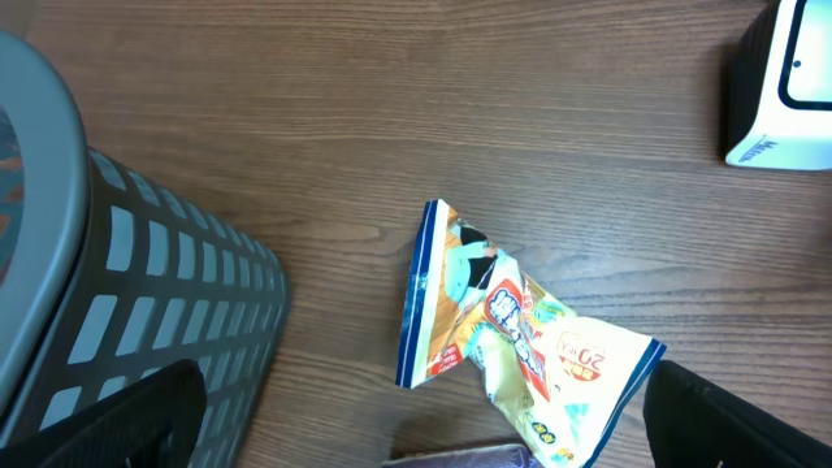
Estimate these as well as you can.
**Does the crumpled snack bag at (521, 330) lie closer than 0.1 m to the tips of the claw? Answer yes or no.**
No

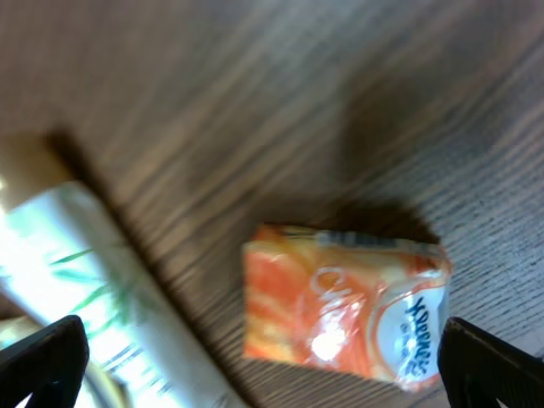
**Does the pale tube at (94, 283) lie closer than 0.03 m to the tips of the claw? Answer yes or no.**
No

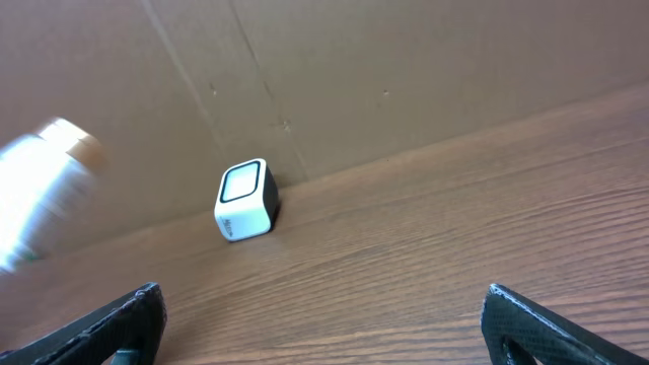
**Does the scanner at (246, 199) lie closer than 1 m to the tips of the claw? Answer yes or no.**
Yes

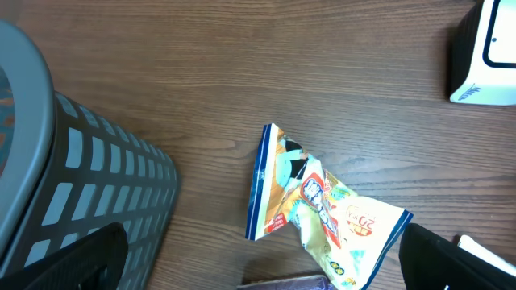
**Does the grey plastic basket at (81, 177) lie closer than 0.06 m to the tips of the claw? Answer yes or no.**
No

